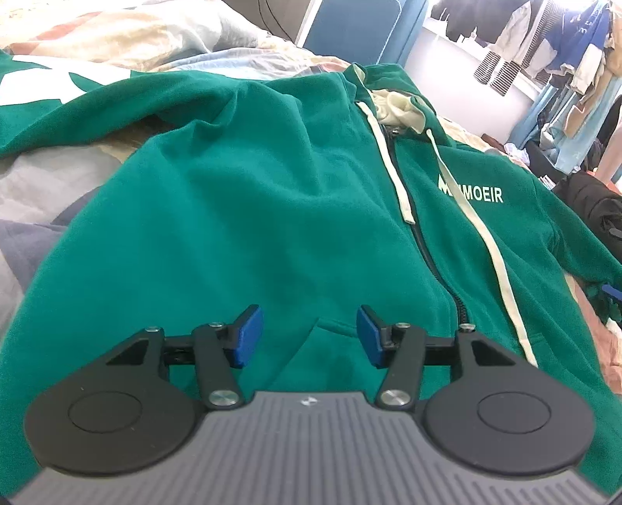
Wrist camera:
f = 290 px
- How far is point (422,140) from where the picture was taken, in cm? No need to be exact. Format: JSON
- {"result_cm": 44}
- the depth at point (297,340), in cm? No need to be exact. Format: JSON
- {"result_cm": 17}
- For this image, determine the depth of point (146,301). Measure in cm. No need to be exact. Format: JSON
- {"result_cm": 15}
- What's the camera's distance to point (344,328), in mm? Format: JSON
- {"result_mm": 183}
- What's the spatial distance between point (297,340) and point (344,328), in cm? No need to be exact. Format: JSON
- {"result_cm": 3}
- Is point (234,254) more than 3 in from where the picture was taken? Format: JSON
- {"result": true}
